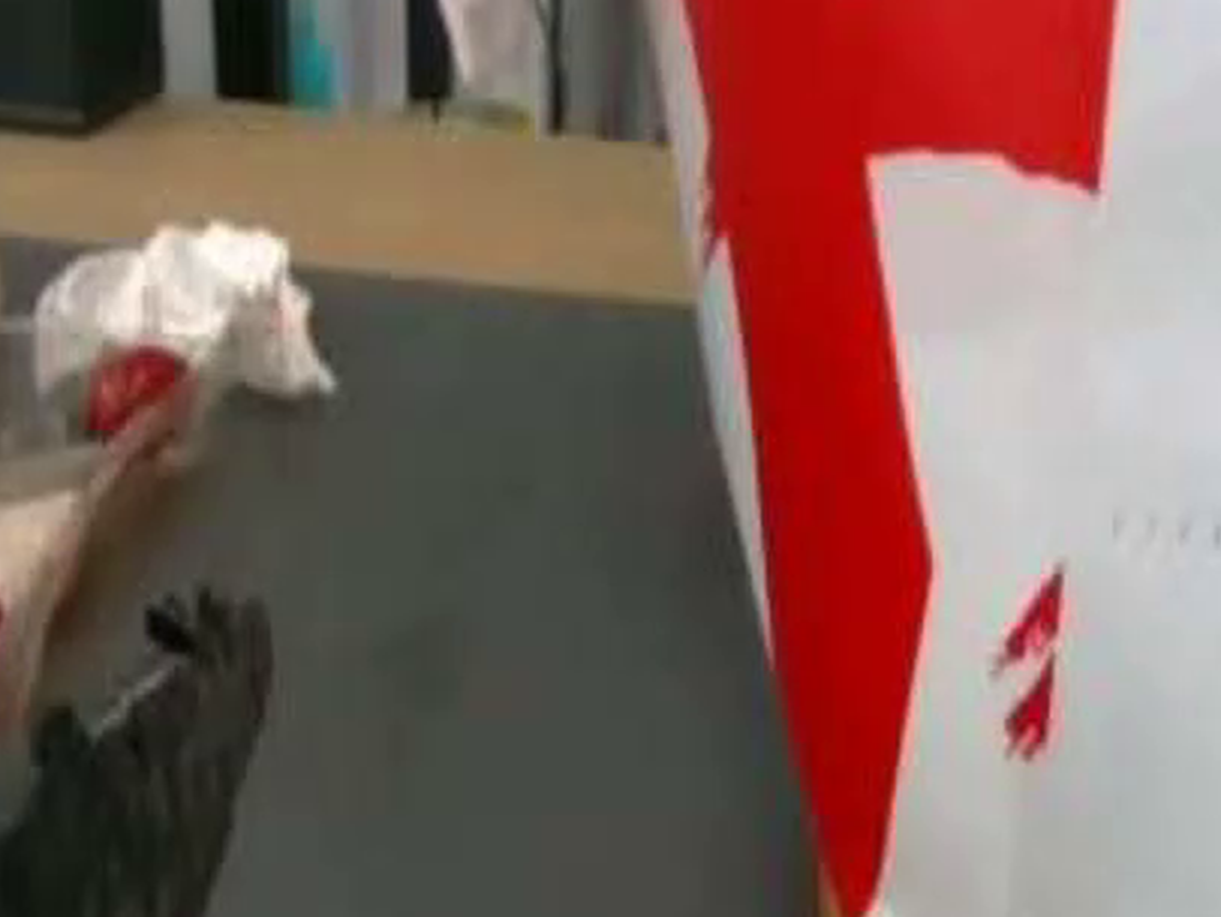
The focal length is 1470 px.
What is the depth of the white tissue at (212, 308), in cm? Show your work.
Real span: about 8.9 cm
Edge pixels: (41, 300), (311, 314)
Span in the image = sqrt((311 - 41)^2 + (314 - 300)^2) = 270 px
Depth = focal length * real span / span in the image = 1470 * 8.9 / 270 = 48.5 cm
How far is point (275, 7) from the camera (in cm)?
97.4
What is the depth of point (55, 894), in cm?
9.3
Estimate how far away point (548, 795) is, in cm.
34.6
